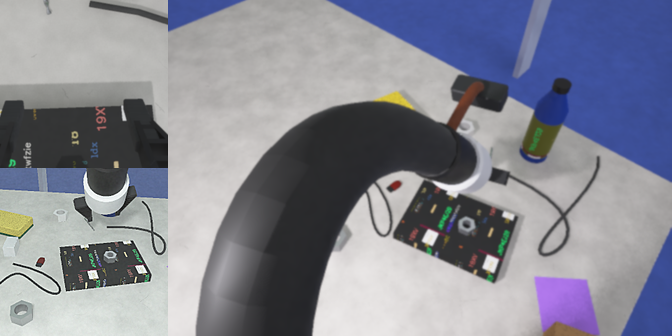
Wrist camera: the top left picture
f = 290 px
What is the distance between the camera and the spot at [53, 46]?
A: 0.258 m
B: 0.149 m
A
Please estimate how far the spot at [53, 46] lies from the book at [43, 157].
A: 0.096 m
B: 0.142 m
A
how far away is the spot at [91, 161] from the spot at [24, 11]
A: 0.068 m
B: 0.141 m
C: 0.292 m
B
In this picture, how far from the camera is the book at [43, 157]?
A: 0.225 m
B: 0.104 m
A
